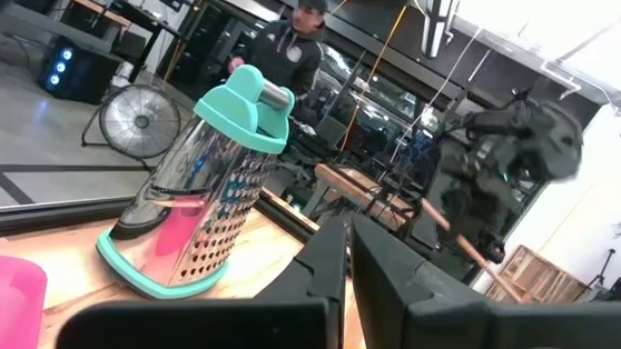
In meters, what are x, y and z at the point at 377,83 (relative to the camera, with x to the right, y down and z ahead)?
(0.869, -1.171, 4.626)

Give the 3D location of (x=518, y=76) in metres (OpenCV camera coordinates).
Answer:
(2.570, -1.220, 4.365)

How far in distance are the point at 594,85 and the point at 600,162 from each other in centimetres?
93.6

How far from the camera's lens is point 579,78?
4.153m

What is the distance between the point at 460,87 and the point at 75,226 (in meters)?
4.684

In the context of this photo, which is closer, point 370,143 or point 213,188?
point 213,188

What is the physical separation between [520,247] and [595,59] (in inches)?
91.97

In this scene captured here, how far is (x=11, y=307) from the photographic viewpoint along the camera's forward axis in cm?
24.0

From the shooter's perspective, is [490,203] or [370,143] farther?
[370,143]

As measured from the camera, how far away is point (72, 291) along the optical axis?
12.90 inches

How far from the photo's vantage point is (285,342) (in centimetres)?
3.6

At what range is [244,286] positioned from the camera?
1.644 feet

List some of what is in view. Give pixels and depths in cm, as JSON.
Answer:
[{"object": "teal-framed metal box grater", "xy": [200, 206], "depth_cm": 36.3}]

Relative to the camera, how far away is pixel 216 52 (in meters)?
4.804

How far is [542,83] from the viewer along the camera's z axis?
430.4 cm

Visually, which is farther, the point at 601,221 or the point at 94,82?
the point at 601,221

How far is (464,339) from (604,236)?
17.930ft

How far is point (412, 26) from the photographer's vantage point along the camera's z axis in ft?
14.838
